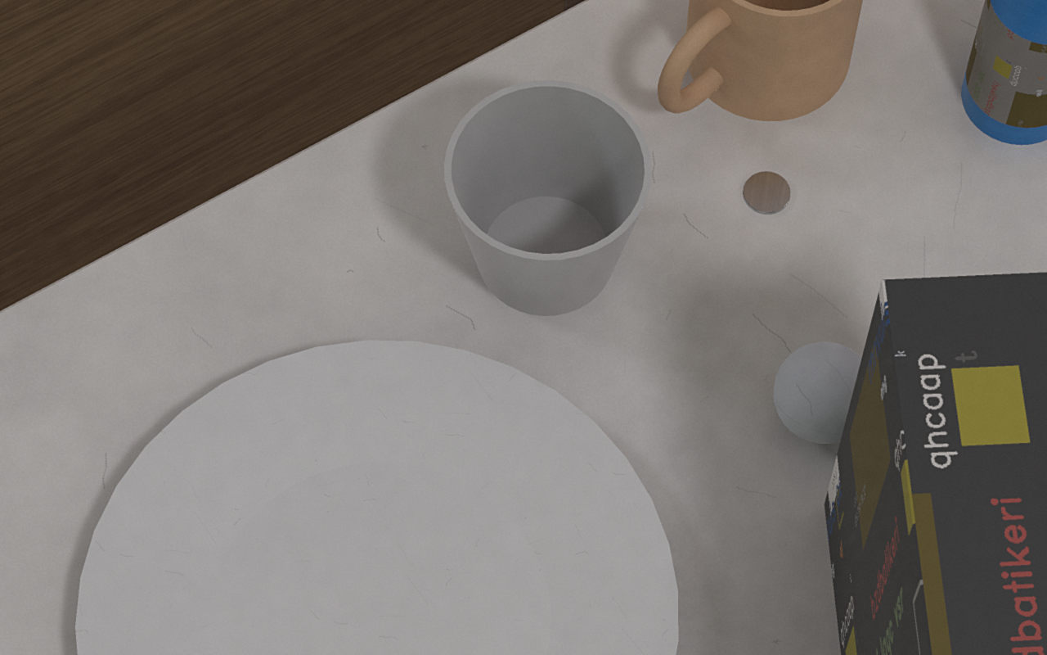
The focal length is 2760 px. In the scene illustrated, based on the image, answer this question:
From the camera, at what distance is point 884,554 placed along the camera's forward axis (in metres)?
0.999

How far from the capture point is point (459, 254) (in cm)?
121.1

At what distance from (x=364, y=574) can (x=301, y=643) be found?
0.128ft

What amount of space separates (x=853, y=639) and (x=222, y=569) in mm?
261

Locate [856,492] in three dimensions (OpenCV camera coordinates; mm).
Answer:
(128, 63, 1061)

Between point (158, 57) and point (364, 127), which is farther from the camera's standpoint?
point (158, 57)

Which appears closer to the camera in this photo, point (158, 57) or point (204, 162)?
point (158, 57)

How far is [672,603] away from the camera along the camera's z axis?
1.121 meters

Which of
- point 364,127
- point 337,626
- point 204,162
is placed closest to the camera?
point 337,626

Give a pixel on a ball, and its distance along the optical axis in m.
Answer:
[816, 390], 1.136 m

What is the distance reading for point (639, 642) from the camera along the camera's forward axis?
1116mm

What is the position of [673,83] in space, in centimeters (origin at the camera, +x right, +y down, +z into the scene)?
(6.4, -10.4, 118.4)

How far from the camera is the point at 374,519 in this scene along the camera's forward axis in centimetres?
114.9

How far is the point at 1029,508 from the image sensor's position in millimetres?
936

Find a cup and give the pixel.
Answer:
[547, 191]

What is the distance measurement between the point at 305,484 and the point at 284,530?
0.022 meters

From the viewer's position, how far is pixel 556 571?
1137mm

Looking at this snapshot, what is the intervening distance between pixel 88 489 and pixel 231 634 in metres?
0.092

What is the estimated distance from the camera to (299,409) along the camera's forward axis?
45.81 inches
